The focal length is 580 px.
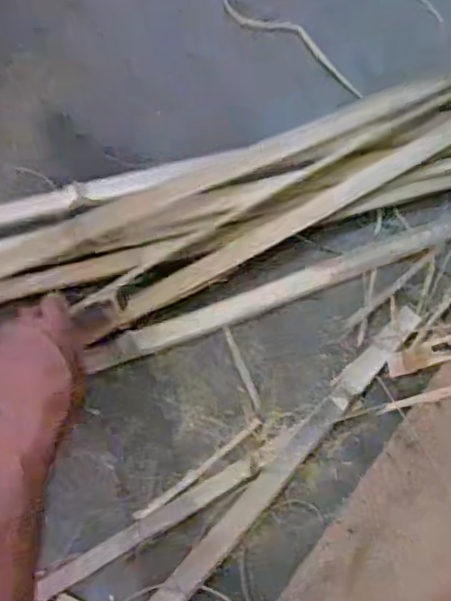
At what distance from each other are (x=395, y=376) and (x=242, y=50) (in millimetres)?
421

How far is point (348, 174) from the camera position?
0.600m

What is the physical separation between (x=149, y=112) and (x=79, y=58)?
0.096m

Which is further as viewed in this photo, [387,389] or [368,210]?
[368,210]

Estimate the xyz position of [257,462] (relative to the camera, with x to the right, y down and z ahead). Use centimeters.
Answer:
(2.9, 14.8, 51.5)

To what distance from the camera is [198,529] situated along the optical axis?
50.3cm

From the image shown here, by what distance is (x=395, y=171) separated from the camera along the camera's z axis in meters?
0.599

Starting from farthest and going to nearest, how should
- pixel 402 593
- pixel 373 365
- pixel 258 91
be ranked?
pixel 258 91
pixel 373 365
pixel 402 593

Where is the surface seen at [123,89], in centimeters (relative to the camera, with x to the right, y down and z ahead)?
(-10.9, -22.9, 69.9)

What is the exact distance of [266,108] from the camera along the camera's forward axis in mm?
685

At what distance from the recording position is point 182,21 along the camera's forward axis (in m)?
0.722

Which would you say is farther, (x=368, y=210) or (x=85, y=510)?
(x=368, y=210)

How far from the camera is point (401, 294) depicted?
0.559 meters

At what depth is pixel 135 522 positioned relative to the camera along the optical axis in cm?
50.7

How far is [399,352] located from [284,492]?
0.545 feet

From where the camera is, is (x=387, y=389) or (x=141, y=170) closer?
(x=387, y=389)

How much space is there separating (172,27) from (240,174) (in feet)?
0.720

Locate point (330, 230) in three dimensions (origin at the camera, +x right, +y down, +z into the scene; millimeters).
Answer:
(108, -68, 595)

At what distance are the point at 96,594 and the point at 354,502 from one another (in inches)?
9.31

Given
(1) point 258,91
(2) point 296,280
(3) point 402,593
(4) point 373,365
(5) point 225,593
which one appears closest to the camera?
(3) point 402,593

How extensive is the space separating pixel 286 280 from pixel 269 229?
0.182ft

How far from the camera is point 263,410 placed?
53.5 cm

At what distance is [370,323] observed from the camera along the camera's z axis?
1.811ft
